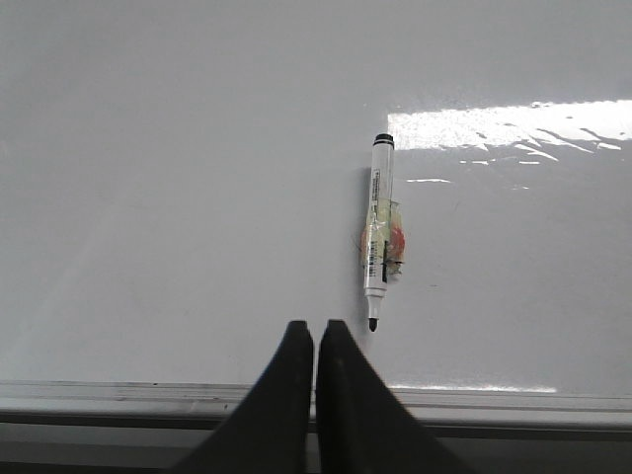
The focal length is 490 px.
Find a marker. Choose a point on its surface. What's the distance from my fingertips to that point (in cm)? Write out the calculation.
Where the fingertips would meet: at (314, 355), depth: about 11.6 cm
Marker: at (378, 216), depth: about 32.7 cm
Forward = object depth - fingertip depth = 32.7 - 11.6 = 21.1 cm
Right of the fingertips: about 4.2 cm
Down from the fingertips: about -3.3 cm
Total distance = sqrt(forward^2 + right^2 + down^2) = sqrt(21.1^2 + 4.2^2 + (-3.3)^2) = 21.8 cm
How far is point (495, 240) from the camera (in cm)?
34.5
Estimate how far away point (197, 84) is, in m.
0.408
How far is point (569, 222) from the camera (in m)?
0.348
